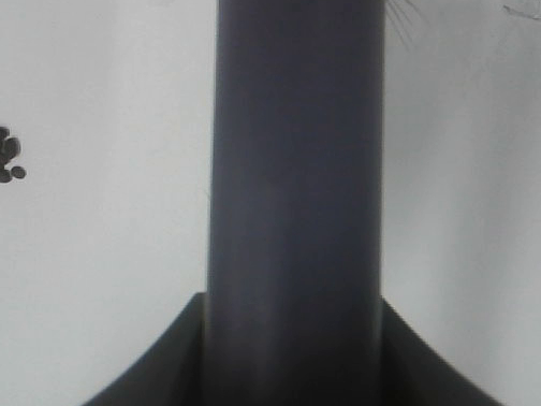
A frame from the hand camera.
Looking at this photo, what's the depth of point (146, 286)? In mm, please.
about 321 mm

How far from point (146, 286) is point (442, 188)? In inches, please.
about 7.0 in

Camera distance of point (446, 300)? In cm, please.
about 29.9 cm

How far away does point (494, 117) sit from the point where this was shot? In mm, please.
about 279 mm

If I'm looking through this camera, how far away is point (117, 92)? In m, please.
about 0.304 m

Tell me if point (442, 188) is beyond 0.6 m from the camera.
no

